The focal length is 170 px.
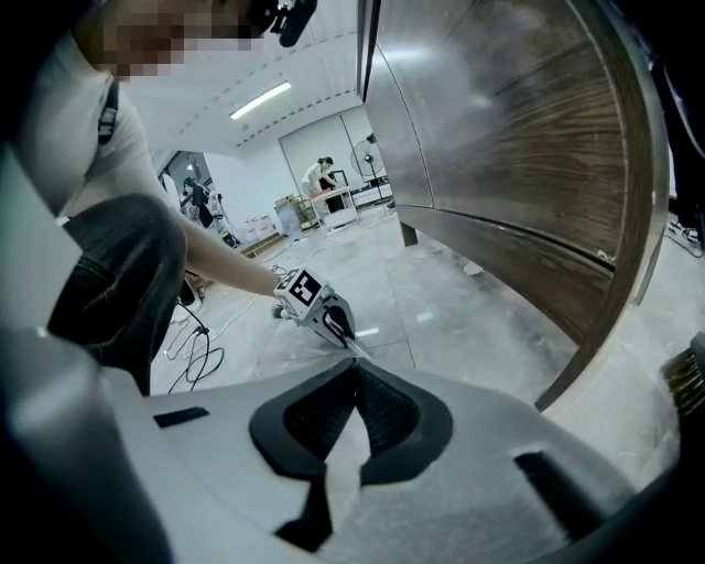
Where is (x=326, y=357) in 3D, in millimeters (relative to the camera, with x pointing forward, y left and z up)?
(371, 61, -187)

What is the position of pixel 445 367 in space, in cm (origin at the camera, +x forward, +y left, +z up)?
(25.8, -16.8, -16.0)

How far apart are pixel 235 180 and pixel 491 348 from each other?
6081 mm

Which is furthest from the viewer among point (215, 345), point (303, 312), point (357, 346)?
point (215, 345)

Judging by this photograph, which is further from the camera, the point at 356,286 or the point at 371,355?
the point at 356,286

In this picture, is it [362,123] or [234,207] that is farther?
[234,207]

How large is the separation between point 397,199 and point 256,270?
2.005 ft

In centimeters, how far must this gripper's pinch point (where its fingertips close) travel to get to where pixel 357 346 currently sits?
28.0

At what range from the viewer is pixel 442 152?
0.239 metres

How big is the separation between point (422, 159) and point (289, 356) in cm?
59.5

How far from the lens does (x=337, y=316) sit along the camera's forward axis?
15.52 inches

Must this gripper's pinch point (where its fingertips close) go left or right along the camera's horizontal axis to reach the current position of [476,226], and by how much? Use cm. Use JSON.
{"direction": "right", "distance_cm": 20.8}

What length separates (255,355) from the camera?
446mm

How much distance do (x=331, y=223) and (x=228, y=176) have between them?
4.556m

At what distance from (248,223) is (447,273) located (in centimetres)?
487.1

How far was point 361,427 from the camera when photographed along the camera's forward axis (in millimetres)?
215

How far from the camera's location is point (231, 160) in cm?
363.0

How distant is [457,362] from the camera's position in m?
0.255

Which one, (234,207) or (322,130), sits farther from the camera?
(234,207)

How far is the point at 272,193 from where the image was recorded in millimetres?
4156

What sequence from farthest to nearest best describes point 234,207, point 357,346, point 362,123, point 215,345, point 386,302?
point 234,207 → point 362,123 → point 215,345 → point 386,302 → point 357,346

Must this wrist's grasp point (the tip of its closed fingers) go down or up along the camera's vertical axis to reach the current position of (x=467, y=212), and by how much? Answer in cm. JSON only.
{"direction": "up", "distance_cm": 16.8}

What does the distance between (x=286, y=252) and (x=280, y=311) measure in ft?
4.621

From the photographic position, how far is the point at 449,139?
0.657ft

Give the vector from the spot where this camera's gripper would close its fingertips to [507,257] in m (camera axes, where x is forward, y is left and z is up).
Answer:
(0.069, -0.216, 0.082)

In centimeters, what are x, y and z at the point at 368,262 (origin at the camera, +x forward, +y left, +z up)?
(78.1, -7.6, 7.6)

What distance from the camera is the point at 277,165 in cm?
381.0
